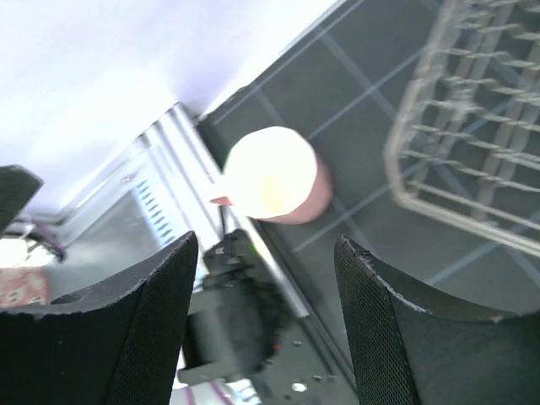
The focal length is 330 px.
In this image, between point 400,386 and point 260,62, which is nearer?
point 400,386

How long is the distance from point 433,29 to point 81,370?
0.432 metres

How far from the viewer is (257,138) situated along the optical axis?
29.7cm

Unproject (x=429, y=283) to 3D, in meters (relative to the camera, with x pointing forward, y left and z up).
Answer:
(0.328, -0.158, -0.081)

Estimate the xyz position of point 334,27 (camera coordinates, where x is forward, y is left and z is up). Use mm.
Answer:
(408, -79, 217)

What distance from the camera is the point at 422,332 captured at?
0.215ft

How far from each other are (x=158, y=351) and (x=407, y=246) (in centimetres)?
29.9

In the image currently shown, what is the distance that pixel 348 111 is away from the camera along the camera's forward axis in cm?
38.6

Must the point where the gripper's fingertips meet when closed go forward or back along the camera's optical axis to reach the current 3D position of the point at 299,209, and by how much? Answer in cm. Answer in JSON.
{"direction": "forward", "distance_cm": 13.4}

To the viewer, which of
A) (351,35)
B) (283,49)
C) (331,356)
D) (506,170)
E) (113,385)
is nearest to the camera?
(113,385)

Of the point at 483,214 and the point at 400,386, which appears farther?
the point at 483,214

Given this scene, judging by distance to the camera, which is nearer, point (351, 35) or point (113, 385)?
point (113, 385)

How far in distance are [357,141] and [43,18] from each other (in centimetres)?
33.7

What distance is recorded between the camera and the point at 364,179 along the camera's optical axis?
0.368 metres

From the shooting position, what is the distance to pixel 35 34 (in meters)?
0.316

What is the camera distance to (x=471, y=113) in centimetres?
32.9

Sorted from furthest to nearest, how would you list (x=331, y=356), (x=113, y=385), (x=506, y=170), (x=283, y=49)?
(x=283, y=49), (x=331, y=356), (x=506, y=170), (x=113, y=385)

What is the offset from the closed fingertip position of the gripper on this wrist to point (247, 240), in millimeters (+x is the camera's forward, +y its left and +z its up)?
(253, 26, -28)

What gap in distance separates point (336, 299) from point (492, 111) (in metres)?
0.247

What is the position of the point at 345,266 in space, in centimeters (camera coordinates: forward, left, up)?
(13.1, -2.9, -2.5)

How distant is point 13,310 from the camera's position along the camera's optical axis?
0.141ft

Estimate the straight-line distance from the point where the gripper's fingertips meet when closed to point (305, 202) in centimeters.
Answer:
13.4

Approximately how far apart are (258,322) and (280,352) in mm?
126

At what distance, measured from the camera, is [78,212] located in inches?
20.53

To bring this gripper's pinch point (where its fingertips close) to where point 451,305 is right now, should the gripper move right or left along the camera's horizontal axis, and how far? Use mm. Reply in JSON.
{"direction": "right", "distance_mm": 43}

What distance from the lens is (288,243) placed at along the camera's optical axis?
39.0 cm

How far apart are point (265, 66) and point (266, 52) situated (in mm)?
20
